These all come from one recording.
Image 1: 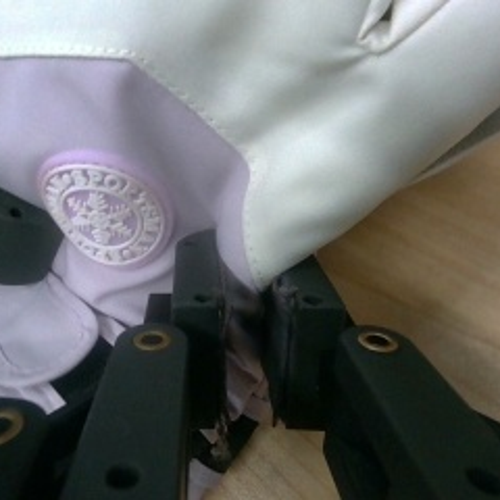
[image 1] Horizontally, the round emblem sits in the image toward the left.
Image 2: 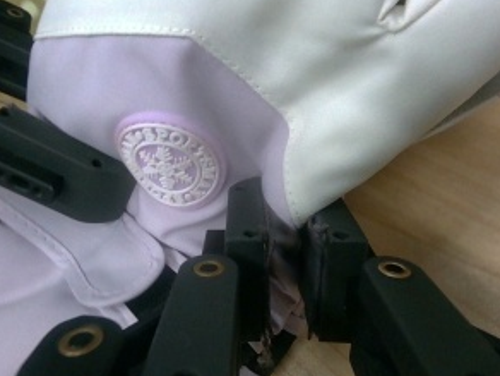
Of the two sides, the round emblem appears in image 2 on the left.
